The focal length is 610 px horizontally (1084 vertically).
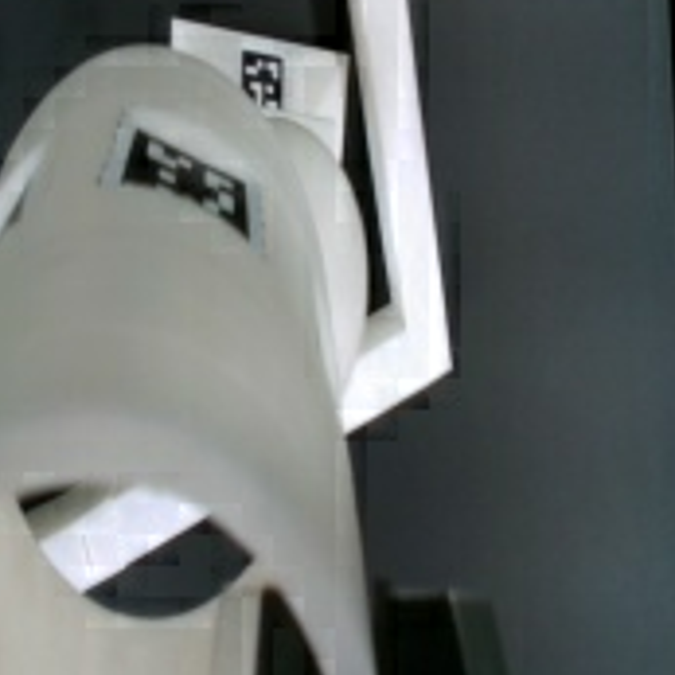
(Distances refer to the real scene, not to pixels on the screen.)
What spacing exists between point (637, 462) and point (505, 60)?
0.531 feet

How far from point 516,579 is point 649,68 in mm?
178

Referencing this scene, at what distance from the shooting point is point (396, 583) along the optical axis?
0.360 m

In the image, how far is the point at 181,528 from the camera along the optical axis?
301 millimetres

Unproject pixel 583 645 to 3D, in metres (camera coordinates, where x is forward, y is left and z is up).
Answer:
(0.390, -0.151, -0.106)

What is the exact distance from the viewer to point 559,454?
0.368m

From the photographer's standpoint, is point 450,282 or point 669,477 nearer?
point 450,282

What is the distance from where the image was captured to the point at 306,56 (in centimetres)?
29.6

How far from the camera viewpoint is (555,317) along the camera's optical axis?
35.5cm

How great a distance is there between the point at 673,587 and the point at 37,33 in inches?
15.91

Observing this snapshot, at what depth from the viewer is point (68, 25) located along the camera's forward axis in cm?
28.5

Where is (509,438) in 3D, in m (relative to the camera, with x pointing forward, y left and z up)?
(0.360, -0.098, -0.033)

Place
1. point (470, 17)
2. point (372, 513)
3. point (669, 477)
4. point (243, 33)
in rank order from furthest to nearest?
point (669, 477) > point (372, 513) > point (470, 17) > point (243, 33)

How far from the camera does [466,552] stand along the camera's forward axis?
1.199 ft

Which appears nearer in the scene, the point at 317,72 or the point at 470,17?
the point at 317,72

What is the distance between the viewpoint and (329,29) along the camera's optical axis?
1.010ft

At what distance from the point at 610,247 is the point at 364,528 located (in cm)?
16.5

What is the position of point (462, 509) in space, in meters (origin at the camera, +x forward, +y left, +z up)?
(0.361, -0.072, -0.056)

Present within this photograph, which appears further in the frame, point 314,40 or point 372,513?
point 372,513

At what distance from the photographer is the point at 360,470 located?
34.5cm

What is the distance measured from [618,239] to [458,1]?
122 millimetres

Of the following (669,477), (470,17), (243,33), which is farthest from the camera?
(669,477)

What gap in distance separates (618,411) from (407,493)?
12.8 cm
